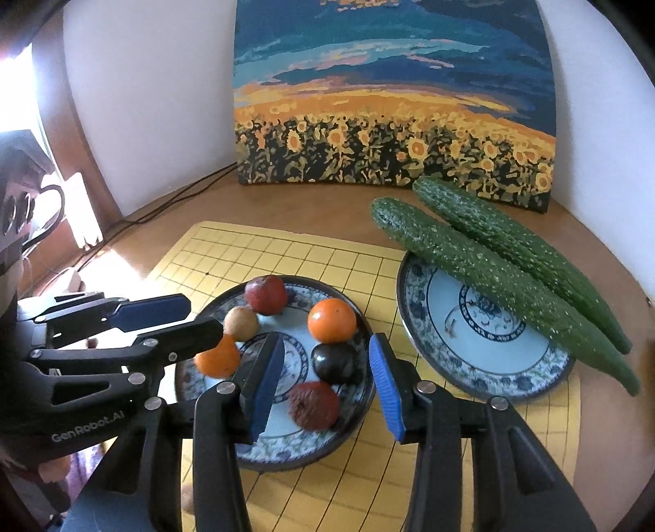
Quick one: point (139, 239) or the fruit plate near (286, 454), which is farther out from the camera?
Point (139, 239).
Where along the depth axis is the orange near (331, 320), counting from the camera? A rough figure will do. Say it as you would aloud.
One hundred fifty-one millimetres.
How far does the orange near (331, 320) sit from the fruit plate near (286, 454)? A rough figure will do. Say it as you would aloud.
Eighty-eight millimetres.
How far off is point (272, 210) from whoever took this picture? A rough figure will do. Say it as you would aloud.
Three hundred thirteen millimetres.
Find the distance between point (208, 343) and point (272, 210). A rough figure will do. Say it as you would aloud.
Two hundred twenty-three millimetres.
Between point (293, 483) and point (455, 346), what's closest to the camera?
Point (293, 483).
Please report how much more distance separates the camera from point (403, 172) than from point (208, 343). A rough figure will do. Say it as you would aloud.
One hundred eighty-one millimetres.
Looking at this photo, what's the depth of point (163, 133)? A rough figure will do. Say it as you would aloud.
Three hundred forty-one millimetres.
